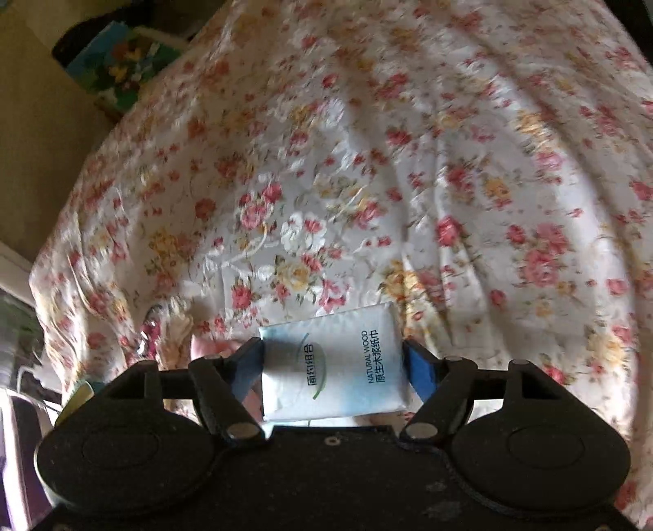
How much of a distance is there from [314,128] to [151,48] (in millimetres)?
608

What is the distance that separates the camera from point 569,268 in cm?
17.5

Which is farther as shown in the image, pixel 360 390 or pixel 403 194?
pixel 403 194

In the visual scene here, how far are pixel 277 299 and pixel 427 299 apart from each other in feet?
0.39

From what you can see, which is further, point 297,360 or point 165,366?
point 165,366

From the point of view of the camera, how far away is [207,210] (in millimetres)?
311

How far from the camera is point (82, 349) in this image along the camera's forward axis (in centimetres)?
26.6

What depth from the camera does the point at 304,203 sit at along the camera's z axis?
0.27 meters

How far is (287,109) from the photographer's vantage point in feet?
1.08

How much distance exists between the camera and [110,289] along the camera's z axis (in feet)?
0.85

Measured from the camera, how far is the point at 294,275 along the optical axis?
0.25m

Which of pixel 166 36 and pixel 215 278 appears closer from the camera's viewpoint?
pixel 215 278

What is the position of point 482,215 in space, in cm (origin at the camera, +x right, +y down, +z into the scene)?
(11.2, -4.1, 21.1)

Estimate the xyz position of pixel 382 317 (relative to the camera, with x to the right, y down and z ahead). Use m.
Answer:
(0.019, 0.020, 0.124)

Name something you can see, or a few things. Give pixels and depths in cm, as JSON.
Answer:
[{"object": "floral bedspread", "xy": [367, 184], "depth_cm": 25.1}, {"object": "small white-and-blue plastic pack", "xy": [332, 368], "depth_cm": 12.1}]

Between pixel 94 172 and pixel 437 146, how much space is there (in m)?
0.44

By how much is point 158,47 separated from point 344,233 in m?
0.73

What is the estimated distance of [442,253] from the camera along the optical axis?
0.690 ft
